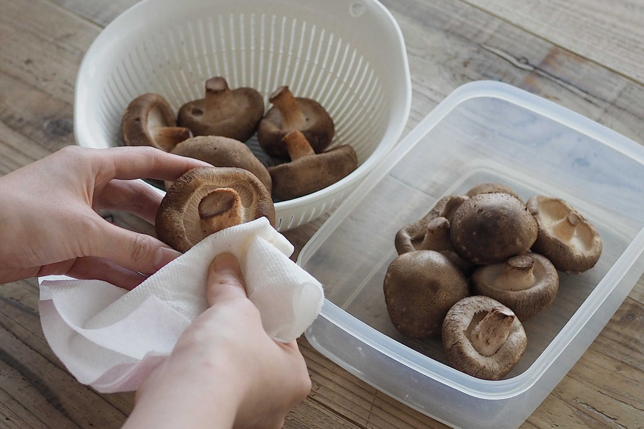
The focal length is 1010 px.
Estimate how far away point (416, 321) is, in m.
0.588
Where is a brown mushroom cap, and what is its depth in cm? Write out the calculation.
Position in the image: (210, 205)
Edges: (155, 223), (265, 187)
Size in pixels = sqrt((265 - 155)^2 + (223 - 187)^2) = 116 px
Physical size ≈ 6.1 cm
Depth = focal length * physical size / size in pixels = 1010 * 6.1 / 116 = 53.1 cm
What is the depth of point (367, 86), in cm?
70.7
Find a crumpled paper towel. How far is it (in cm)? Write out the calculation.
Position in the image: (170, 304)
Edges: (48, 341), (303, 269)
Size in pixels = sqrt((303 - 48)^2 + (341 - 269)^2) = 265 px
Physical size ≈ 13.1 cm
Depth = focal length * physical size / size in pixels = 1010 * 13.1 / 265 = 49.9 cm
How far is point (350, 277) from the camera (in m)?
0.646
